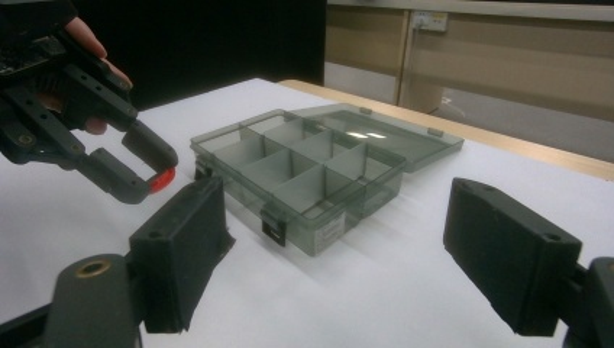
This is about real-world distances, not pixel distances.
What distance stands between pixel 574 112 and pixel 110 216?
1.738 meters

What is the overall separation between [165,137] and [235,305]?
0.985 ft

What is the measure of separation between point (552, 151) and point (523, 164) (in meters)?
0.108

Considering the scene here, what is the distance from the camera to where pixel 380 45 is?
1801 mm

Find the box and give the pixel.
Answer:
(304,170)

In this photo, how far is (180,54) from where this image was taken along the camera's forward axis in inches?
36.55

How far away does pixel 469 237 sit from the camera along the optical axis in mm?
85

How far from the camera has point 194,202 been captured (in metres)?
0.079

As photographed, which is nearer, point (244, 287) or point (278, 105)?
point (244, 287)

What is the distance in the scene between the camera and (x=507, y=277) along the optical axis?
0.073 meters

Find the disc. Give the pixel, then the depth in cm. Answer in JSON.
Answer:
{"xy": [165, 179], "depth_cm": 21.4}

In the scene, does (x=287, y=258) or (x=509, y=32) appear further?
(x=509, y=32)

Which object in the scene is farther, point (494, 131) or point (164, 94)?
point (494, 131)

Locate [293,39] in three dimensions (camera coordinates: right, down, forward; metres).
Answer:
(-0.055, -0.557, 1.304)

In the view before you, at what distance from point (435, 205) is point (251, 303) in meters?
0.197

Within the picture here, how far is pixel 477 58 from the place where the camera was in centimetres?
150.2

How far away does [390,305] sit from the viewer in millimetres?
218

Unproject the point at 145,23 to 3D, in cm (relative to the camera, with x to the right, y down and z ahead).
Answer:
(-42.2, -39.4, 82.0)

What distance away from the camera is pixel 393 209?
0.305 meters
